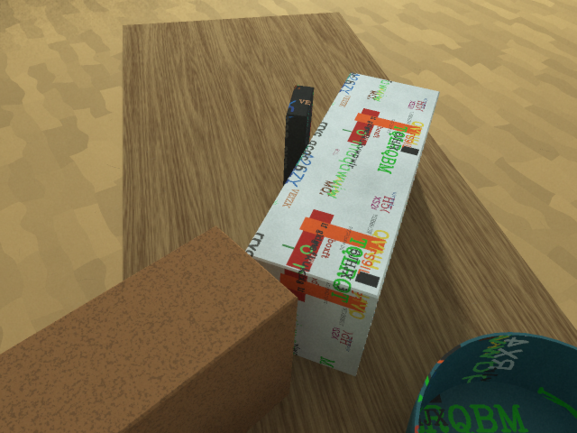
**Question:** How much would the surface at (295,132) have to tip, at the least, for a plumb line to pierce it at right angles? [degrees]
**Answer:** 90

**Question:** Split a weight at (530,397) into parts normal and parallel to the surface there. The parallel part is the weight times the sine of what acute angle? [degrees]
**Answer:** 0

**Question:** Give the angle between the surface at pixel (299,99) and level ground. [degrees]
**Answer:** 0

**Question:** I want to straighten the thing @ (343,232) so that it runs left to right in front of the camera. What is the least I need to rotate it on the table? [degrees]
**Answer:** 69

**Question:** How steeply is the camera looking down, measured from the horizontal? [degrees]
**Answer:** 45

